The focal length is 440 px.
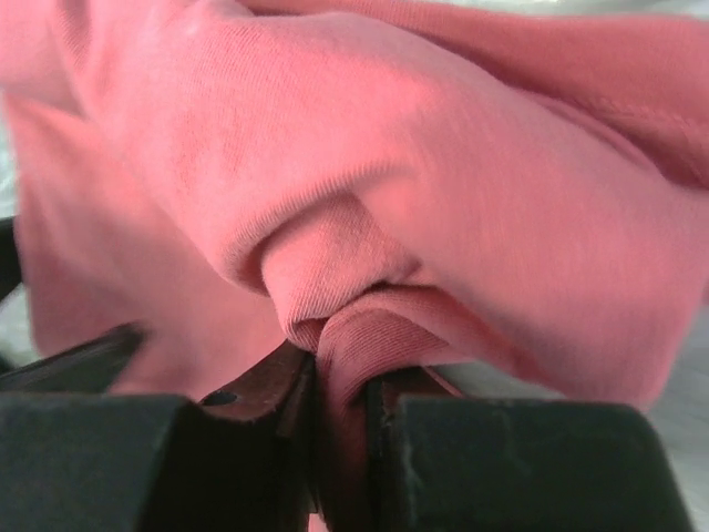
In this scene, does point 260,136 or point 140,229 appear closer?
point 260,136

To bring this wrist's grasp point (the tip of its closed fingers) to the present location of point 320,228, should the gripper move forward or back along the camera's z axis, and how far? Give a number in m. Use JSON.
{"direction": "back", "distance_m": 0.042}

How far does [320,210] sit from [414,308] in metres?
0.033

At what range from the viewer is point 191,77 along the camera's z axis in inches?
4.66

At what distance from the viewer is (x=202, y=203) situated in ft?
0.388

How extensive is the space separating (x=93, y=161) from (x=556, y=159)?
0.167m

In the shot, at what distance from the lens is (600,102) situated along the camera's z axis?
107mm

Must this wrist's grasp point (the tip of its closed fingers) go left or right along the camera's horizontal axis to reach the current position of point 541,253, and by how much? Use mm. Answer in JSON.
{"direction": "right", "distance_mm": 45}

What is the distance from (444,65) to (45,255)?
191 millimetres

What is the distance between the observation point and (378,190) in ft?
0.332

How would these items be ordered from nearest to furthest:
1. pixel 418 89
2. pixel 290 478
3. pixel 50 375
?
1. pixel 290 478
2. pixel 418 89
3. pixel 50 375

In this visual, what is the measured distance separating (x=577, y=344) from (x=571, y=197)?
0.035m

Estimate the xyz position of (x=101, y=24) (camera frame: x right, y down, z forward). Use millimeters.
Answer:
(-84, -77, 138)

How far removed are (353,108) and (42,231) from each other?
165mm

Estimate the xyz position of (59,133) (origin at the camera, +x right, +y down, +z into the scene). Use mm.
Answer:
(-120, -51, 170)

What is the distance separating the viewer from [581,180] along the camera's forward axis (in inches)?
3.86

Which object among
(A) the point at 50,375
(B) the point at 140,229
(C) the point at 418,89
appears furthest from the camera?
(B) the point at 140,229

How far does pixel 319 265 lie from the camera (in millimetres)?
104

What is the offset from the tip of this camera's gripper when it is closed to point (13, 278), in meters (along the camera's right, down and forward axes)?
(-0.160, -0.011, 0.054)

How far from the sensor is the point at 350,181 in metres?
0.102

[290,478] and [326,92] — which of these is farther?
[326,92]

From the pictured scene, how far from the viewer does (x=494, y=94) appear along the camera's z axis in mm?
99

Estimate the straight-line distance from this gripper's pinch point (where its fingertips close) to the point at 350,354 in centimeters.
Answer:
5.5

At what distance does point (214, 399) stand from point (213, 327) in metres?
0.106

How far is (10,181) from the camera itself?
0.261m

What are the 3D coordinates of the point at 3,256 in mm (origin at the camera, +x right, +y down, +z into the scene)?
(-164, -3, 196)
